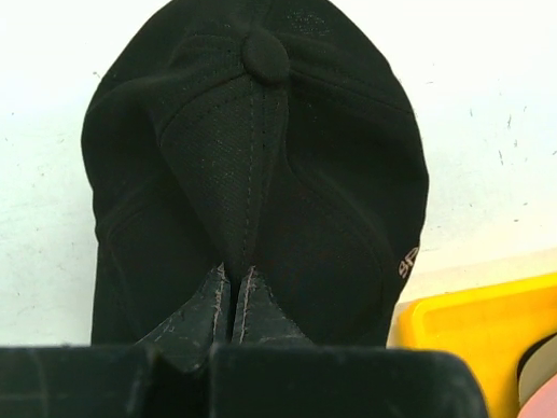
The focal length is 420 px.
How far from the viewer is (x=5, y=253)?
38.0 cm

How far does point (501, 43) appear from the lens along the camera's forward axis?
49.3 cm

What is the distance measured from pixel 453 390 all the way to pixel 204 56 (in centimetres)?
12.7

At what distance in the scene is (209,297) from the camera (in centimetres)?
10.9

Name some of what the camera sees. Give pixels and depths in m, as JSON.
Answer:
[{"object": "black cap", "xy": [253, 150], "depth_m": 0.130}]

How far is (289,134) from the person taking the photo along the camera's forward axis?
0.152 m

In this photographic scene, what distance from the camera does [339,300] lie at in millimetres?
166

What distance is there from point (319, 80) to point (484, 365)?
0.386 metres

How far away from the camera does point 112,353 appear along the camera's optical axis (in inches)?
1.50

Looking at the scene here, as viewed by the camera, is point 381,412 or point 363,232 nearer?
point 381,412

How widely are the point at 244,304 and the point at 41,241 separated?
1.154 feet

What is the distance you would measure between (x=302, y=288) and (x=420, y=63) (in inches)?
15.69

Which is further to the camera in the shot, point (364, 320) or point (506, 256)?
point (506, 256)

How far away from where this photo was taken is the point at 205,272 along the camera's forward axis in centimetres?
14.1

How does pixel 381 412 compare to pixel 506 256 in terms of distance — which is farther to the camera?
pixel 506 256

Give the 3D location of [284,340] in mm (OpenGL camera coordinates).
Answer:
(1, -26, -82)

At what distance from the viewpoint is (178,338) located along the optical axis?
3.20 inches

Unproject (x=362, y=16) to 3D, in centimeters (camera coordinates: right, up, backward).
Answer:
(9.1, 21.0, -47.6)
